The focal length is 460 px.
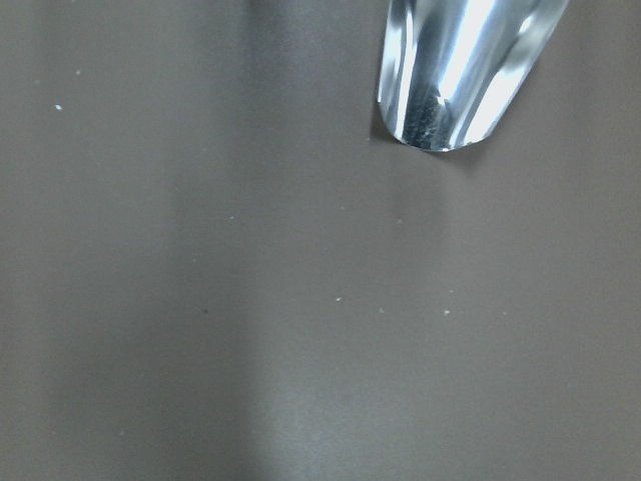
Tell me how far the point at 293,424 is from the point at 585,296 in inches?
7.78

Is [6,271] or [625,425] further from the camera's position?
[625,425]

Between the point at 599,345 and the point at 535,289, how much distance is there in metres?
0.055

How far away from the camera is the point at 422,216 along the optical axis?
0.284 metres

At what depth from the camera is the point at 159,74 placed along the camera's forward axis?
275mm

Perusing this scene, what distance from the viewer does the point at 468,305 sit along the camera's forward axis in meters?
0.286

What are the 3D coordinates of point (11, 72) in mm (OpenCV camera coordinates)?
(-182, -98, 270)

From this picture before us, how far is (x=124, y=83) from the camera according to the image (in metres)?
0.274

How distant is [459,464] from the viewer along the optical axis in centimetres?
28.7

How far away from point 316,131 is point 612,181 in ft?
0.615

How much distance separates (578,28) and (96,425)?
38.1 cm

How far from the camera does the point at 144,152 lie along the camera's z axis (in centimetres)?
27.5

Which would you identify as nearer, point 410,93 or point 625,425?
point 410,93

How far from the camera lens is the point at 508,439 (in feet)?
0.947

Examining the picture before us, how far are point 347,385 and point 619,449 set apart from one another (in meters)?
0.180

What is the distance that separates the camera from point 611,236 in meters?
0.290

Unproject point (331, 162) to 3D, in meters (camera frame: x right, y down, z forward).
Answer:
(0.006, -0.046, 0.281)

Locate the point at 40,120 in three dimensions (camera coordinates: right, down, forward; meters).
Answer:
(-0.165, -0.069, 0.271)

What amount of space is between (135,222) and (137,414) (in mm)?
114

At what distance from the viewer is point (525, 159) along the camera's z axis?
0.940 ft
